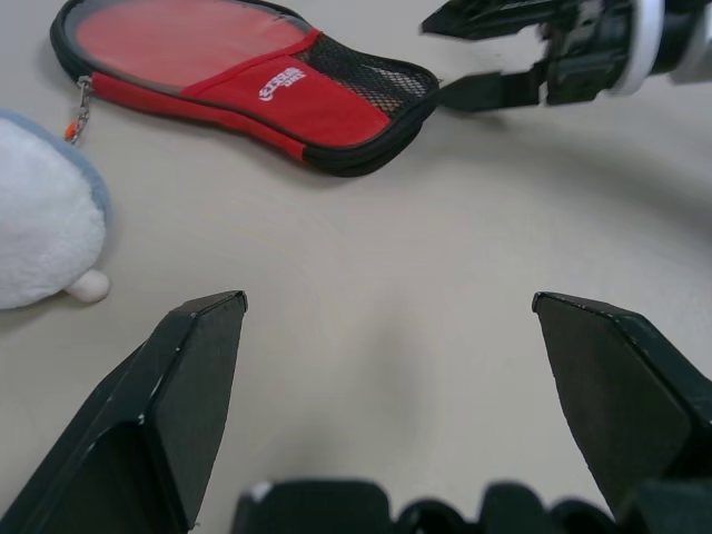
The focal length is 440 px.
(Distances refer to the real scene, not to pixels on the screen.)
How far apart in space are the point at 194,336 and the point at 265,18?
1.002 ft

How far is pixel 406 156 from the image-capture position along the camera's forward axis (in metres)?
0.271

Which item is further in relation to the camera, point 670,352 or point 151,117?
point 151,117

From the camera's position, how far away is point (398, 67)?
11.21 inches

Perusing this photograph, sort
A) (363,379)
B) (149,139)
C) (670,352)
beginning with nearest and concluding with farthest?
(670,352)
(363,379)
(149,139)

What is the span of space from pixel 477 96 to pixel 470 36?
0.059 metres

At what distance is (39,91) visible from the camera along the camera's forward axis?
0.245 metres

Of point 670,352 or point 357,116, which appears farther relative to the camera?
point 357,116

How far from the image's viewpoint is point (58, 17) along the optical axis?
0.871 ft

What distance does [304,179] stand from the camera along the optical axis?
0.244 m

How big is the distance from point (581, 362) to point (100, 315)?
171 mm

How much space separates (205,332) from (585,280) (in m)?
0.209

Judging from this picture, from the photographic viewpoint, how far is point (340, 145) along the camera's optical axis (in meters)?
0.233

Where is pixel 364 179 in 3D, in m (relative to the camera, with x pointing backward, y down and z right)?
(-0.252, -0.051, 0.005)

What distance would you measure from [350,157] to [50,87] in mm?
180

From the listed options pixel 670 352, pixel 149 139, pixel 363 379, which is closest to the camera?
pixel 670 352

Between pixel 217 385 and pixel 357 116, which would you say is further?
pixel 357 116

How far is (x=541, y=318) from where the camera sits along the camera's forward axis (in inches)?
4.06

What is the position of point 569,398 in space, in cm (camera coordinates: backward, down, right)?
(-8.7, 2.6, 4.3)

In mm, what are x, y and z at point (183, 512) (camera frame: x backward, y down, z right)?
(-66, 37, -26)

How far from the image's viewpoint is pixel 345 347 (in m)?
0.181

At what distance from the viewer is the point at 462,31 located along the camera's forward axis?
8.69 inches

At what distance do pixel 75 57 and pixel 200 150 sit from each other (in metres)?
0.092
